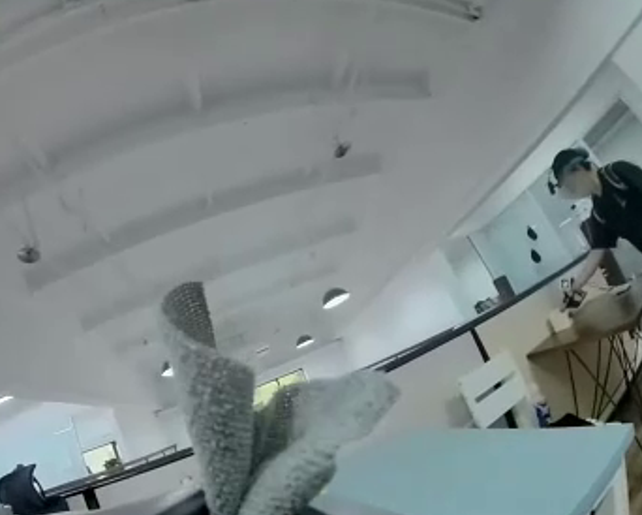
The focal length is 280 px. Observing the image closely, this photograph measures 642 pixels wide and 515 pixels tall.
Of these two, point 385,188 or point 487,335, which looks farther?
point 385,188

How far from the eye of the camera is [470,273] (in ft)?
18.131

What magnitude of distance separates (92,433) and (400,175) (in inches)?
282.52

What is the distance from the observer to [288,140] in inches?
138.30

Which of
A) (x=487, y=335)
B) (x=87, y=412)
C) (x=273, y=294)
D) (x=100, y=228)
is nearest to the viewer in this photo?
(x=487, y=335)

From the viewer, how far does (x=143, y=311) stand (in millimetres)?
4231

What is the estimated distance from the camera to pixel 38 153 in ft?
5.533

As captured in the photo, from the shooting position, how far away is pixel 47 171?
1837 millimetres

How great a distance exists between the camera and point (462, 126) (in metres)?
3.768

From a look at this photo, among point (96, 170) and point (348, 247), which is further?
point (348, 247)

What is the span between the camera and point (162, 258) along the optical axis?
149.30 inches

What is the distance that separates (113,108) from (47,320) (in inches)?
123.76

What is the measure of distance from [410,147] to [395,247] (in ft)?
6.058

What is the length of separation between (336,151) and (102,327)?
4.512m

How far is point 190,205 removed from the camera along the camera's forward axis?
11.407 ft

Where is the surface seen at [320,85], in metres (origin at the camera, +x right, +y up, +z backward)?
(0.059, 1.856, -3.056)

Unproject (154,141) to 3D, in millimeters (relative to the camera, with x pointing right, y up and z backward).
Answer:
(-1445, 1157, -2355)

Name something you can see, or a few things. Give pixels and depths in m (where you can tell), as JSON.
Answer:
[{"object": "chair", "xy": [502, 393], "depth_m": 1.078}, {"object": "cloth", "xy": [254, 425]}, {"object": "desk", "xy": [594, 324]}, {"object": "table", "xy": [490, 465]}]
